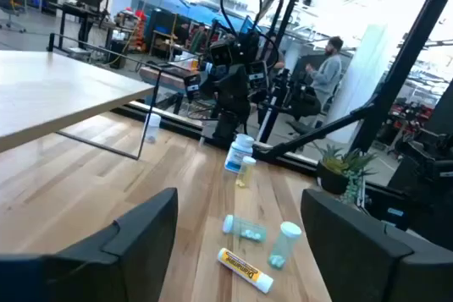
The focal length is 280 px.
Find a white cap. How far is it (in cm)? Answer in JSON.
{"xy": [290, 229], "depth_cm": 35.3}
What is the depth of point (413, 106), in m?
3.444
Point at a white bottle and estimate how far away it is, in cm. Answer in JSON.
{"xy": [241, 146], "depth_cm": 61.0}
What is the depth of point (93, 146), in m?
0.527
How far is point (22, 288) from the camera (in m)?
0.035
